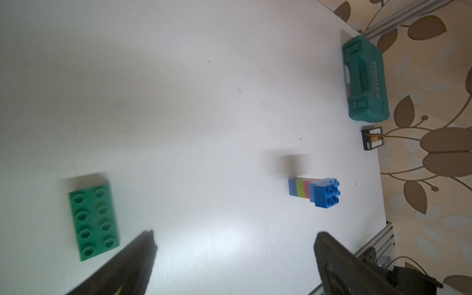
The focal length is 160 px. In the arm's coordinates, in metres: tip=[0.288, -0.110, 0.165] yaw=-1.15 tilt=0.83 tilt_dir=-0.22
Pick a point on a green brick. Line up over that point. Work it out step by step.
Green brick: at (91, 201)
Spot straight below the gripper: (173, 203)
Gap right in the picture ≈ -0.085 m
Gap up in the picture ≈ 0.012 m
Picture right, in the arm's axes = (cos(yaw), sin(yaw)) = (cos(-1.15), sin(-1.15)) = (0.408, -0.913)
Picture up, in the arm's axes = (-sin(yaw), cos(yaw)) = (0.913, 0.408)
Move = gap right × picture right + gap up × picture up = -0.085 × (0.408, -0.913) + 0.012 × (0.913, 0.408) = (-0.024, 0.083) m
Goal = tip + move = (0.288, -0.110) + (-0.024, 0.083) = (0.264, -0.027) m
Distance to move = √((-0.024)² + 0.083²) = 0.086 m
Lined up before moving (within 0.02 m)? 0.086 ≥ 0.02, so no
